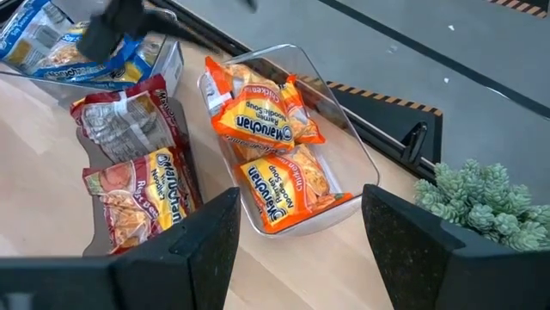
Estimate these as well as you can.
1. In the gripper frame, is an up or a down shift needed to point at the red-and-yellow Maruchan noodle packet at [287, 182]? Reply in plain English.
The gripper should go down.
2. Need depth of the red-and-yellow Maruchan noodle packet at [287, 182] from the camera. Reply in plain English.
Estimated at 37.2 cm.
